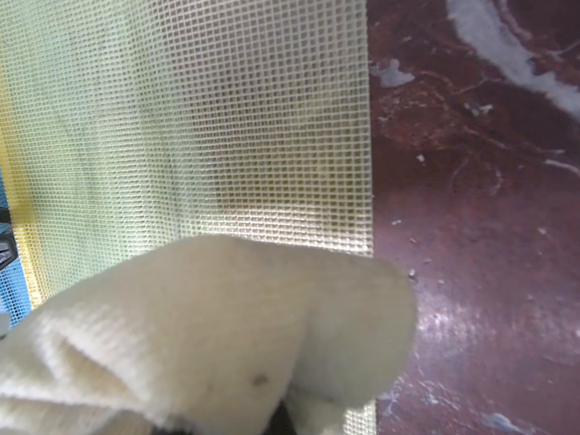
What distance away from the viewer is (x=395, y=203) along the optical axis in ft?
0.481

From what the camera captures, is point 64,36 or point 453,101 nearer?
point 453,101

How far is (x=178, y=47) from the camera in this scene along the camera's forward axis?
15.1 cm

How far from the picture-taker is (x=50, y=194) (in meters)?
0.211

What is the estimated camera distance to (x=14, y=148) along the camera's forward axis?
20.9cm

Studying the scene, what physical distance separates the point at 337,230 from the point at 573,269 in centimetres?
7.6

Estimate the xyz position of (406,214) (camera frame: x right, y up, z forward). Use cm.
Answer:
(4.4, 0.2, 14.7)

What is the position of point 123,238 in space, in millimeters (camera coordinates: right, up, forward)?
(-104, -13, 199)

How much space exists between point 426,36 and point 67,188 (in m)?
0.215

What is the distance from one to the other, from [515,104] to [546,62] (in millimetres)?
13

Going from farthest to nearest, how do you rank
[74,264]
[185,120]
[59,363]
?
[74,264]
[185,120]
[59,363]

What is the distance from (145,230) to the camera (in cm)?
19.1

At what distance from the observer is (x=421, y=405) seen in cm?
17.0

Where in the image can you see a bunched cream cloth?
[163, 352]

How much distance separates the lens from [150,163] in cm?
17.6

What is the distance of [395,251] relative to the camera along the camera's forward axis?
6.00 inches

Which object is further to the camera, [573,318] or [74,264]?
[74,264]

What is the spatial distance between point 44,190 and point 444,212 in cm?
24.0
